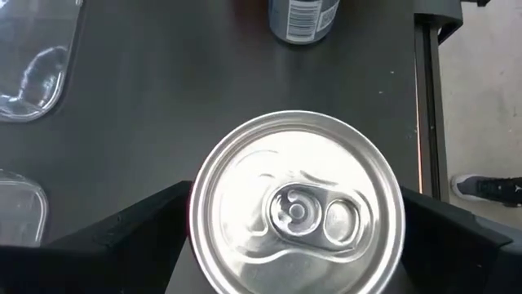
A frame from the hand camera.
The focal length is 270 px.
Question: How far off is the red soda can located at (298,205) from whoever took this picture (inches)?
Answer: About 2.5 in.

